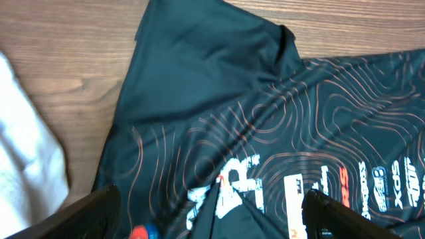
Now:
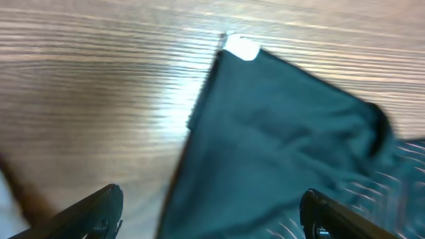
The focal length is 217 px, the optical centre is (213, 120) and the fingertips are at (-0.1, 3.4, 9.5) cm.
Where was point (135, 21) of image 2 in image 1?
out of view
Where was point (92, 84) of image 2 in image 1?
[65, 9]
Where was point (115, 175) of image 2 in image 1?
[84, 73]
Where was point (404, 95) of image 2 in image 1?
[312, 23]
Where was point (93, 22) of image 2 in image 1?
out of view
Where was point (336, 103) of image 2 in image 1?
[248, 23]
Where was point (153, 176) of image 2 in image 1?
[112, 74]
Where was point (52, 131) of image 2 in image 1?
[40, 39]
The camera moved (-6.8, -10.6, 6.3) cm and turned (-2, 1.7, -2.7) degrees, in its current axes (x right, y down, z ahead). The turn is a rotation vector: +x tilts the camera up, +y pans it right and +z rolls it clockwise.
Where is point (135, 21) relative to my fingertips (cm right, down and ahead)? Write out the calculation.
In image 1: out of view, so can't triangulate
Depth: about 15.4 cm
Right of the camera = (x - centre x) * depth / focal length = (135 - 213) * 15.4 / 217 = -5.5 cm
Down from the camera = (y - centre y) * depth / focal length = (21 - 120) * 15.4 / 217 = -7.0 cm
From the fingertips = (right, down, depth) - fingertips = (-5.5, -7.0, 15.4) - (-0.1, 3.4, 9.5) = (-5.4, -10.4, 5.9) cm
Would the fingertips close on that exact spot? no
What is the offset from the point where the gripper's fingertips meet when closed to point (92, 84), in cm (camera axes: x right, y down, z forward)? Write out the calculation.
In image 1: (65, 9)
Lens distortion: small
Corrected for the turn = (65, 9) rotated by (2, -1.7, 2.7) degrees = (58, -11)
Parallax in y = -11 - 84 = -95 px
Pixels from centre = -11 - 120 = -131 px
Depth = (focal length * move down - pixels from centre * move ahead) / parallax = (217 * (-10.6) - (-131) * 6.3) / (-95) = (-2300.2 - (-825.3)) / (-95) = -1474.9 / (-95) = 15.5 cm
Right of the camera = (x - centre x) * depth / focal length = (92 - 213) * 15.5 / 217 = -8.6 cm
Down from the camera = (y - centre y) * depth / focal length = (84 - 120) * 15.5 / 217 = -2.6 cm
From the fingertips = (right, down, depth) - fingertips = (-8.6, -2.6, 15.5) - (-0.1, 3.4, 9.5) = (-8.5, -6.0, 6.0) cm
Would the fingertips close on that exact spot? no
